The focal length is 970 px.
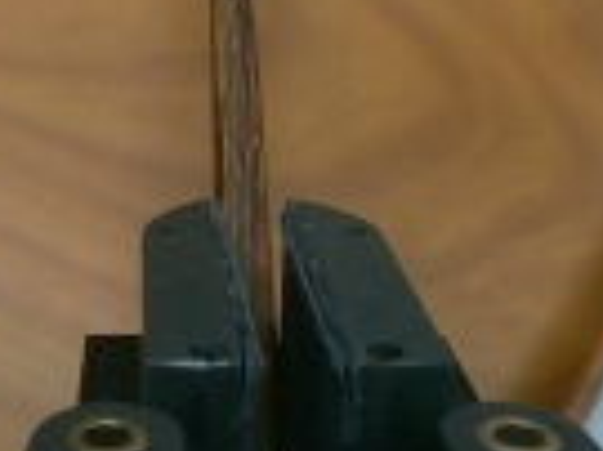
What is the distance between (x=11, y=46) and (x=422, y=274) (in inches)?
3.10

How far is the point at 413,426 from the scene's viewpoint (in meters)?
0.080

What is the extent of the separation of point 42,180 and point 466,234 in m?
0.067

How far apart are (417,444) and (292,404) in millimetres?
17

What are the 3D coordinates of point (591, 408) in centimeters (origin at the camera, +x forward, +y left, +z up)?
(13.3, -3.7, -2.4)

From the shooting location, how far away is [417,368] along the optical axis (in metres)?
0.080

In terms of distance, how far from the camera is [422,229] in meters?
0.155

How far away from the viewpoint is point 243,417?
0.080 m

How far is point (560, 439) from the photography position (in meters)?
0.074

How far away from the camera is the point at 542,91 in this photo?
17.3 cm

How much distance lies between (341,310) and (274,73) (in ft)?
0.287

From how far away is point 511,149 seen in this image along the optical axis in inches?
6.54

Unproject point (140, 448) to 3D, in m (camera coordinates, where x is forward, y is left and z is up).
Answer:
(0.070, 0.012, -0.016)

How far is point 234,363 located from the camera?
80mm

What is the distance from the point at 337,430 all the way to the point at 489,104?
0.102 m

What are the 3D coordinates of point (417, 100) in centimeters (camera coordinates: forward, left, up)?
(16.8, -1.9, 2.1)

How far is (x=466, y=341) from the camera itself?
0.147 meters
